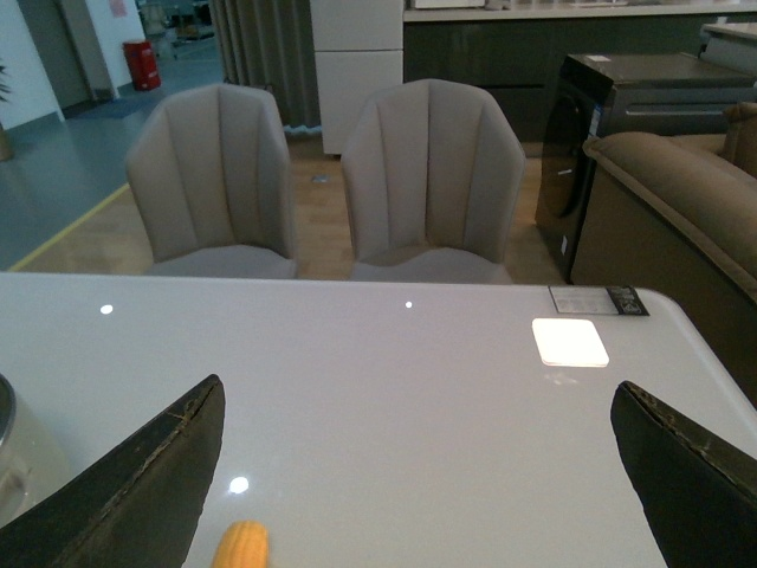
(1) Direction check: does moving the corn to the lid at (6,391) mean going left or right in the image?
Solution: Left.
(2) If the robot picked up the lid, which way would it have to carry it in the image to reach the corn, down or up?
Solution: Down.
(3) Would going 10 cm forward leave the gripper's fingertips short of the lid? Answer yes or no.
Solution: Yes.
